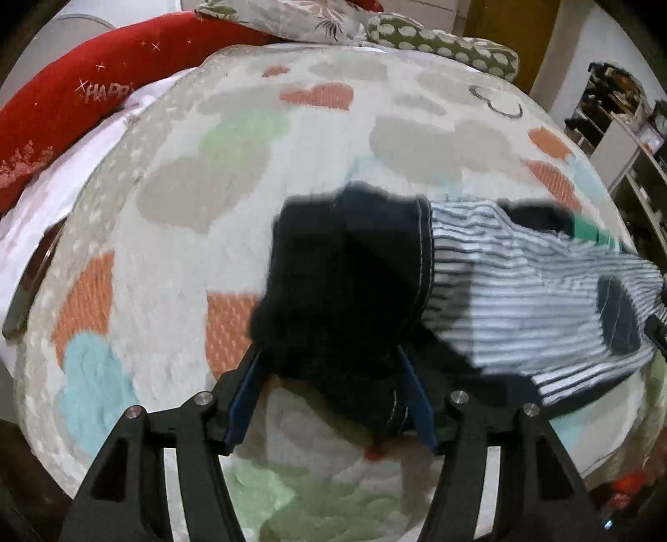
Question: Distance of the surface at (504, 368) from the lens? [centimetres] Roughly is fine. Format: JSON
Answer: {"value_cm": 11}

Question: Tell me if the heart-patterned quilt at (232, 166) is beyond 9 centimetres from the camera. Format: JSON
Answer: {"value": true}

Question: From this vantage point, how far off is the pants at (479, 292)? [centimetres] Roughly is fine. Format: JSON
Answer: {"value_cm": 12}

